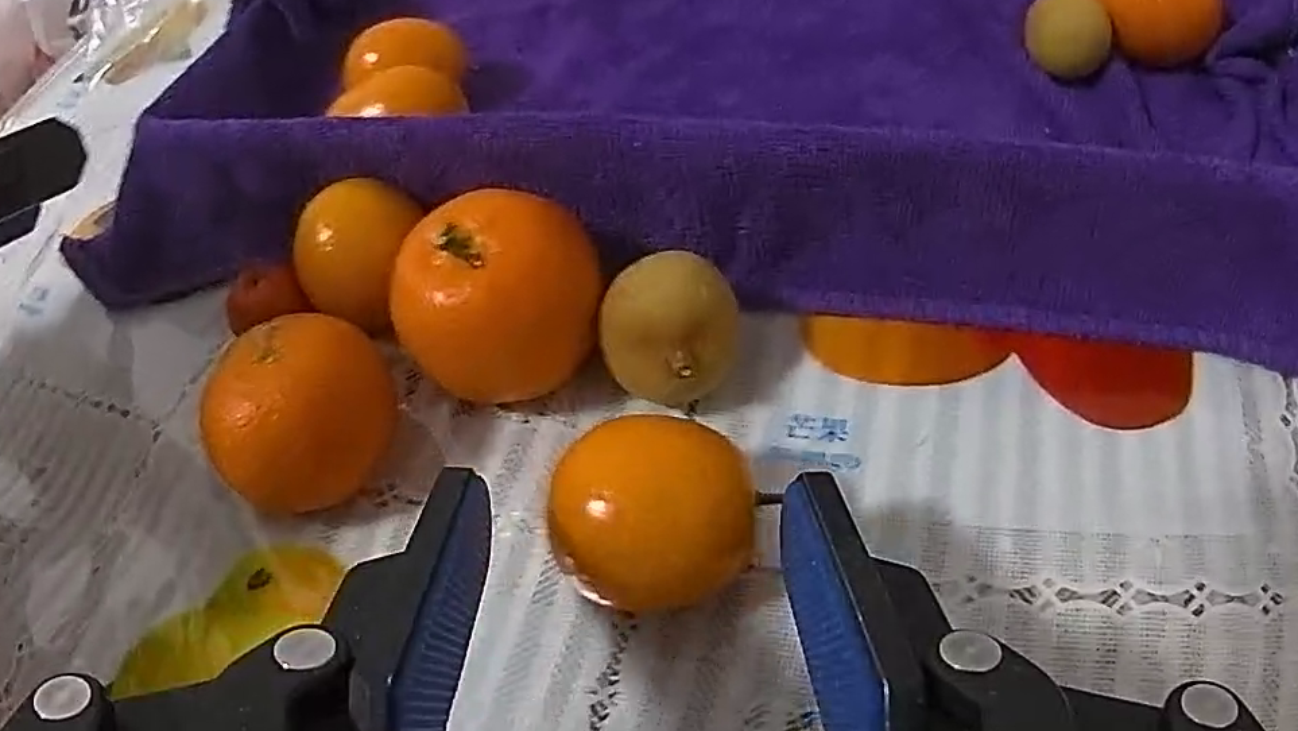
Not the length, the width: how wide is the round orange at pixel <499, 271>? Answer in cm. Roughly is fine. Tell me briefly.

roughly 4 cm

The round orange at pixel <499, 271> and the towel: which one is nearer to the camera? Answer in a sentence.

The closer one is the round orange.

How far is the towel at pixel <747, 46> away from the round orange at pixel <499, 271>? Answer in cm. Roughly is fine. Tell me briefly.

About 12 cm.

